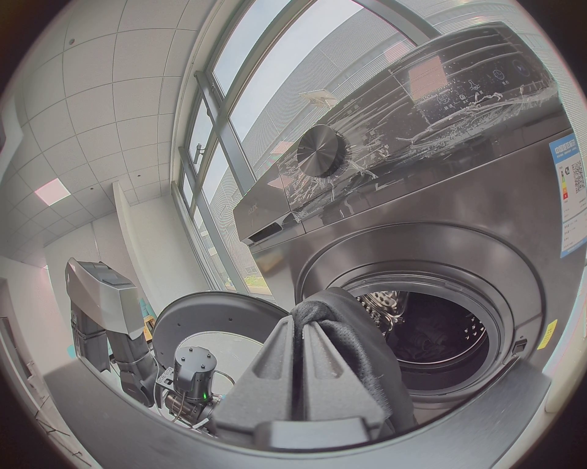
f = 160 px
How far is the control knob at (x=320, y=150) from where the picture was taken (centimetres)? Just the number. 16.0
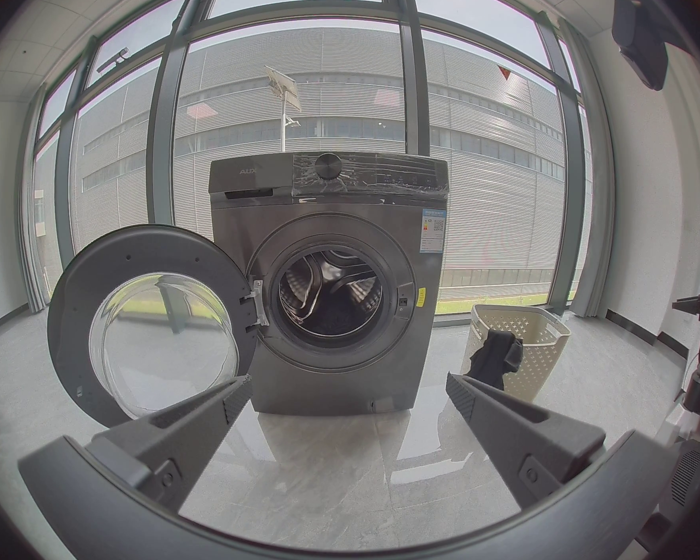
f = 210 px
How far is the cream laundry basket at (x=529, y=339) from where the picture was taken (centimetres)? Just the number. 75.1
